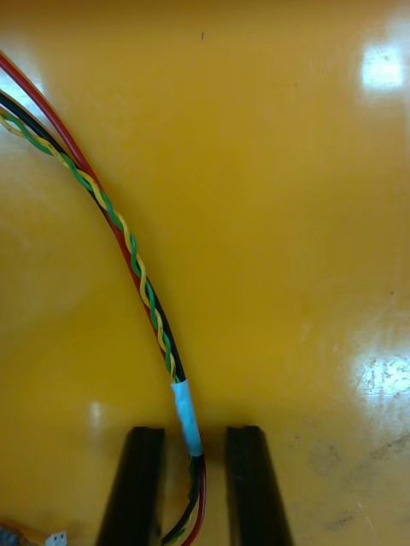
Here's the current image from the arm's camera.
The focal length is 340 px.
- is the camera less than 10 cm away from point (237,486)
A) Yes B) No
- A)
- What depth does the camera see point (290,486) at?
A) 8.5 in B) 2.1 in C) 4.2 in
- C)
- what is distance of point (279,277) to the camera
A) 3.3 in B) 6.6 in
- A)
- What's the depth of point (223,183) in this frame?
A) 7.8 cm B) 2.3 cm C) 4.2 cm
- A)
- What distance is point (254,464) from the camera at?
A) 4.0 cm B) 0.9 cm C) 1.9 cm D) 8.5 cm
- D)
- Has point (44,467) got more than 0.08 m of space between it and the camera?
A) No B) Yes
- B)
